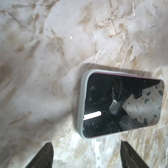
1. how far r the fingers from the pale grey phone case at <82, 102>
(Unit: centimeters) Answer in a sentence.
From the fingertips, the distance to the pale grey phone case at <82, 102> comes to 4.4 cm.
